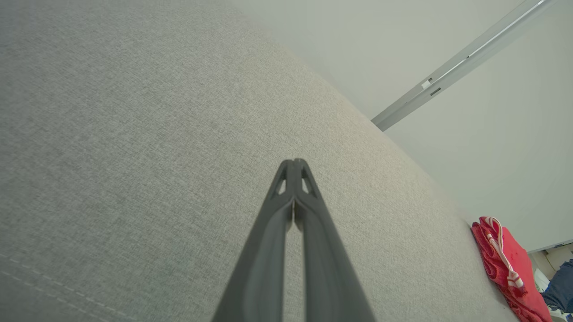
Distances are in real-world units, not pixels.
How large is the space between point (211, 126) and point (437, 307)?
1.139ft

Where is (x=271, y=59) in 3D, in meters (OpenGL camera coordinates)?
(-0.024, 0.153, -0.351)

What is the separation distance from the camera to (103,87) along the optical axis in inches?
6.66

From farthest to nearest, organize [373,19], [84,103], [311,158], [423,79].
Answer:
[423,79] → [373,19] → [311,158] → [84,103]

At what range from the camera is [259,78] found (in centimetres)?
29.7

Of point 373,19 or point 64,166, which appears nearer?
point 64,166

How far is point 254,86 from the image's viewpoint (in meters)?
0.279

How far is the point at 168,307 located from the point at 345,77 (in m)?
0.759

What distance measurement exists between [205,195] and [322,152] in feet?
0.532

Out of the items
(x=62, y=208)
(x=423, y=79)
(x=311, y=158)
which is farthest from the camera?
(x=423, y=79)

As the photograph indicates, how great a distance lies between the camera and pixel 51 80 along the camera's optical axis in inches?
5.92

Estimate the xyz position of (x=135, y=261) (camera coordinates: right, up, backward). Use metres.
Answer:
(-0.097, -0.069, -0.137)

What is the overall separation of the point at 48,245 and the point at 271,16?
0.750m

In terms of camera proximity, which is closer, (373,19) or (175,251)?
(175,251)

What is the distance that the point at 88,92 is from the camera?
0.161 meters

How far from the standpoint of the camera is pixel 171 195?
16.1 cm

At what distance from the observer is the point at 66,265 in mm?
120

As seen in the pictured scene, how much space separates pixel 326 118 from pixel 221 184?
21.4 centimetres

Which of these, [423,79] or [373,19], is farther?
[423,79]

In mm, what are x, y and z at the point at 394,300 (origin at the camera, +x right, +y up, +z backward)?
(118, -159, -232)

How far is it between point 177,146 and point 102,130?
0.170 ft

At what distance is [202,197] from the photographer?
17.3cm

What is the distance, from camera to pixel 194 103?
8.29 inches
